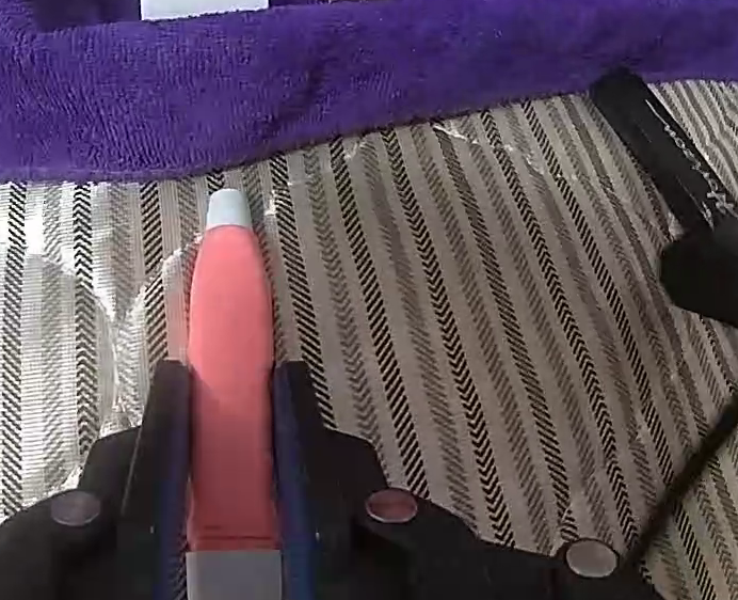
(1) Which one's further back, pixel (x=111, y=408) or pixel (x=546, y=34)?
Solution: That's pixel (x=546, y=34).
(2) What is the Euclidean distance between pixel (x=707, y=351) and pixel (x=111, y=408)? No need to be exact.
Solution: Roughly 15 cm.
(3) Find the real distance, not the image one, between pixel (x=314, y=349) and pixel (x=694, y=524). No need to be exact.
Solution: approx 10 cm
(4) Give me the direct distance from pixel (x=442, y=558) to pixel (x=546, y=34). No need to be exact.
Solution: The distance is about 14 cm.
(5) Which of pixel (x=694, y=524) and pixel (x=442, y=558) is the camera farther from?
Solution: Pixel (x=694, y=524) is more distant.
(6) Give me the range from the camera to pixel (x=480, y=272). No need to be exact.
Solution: Estimated at 16 cm.
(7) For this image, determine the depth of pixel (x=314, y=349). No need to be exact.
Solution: Depth: 14 cm.
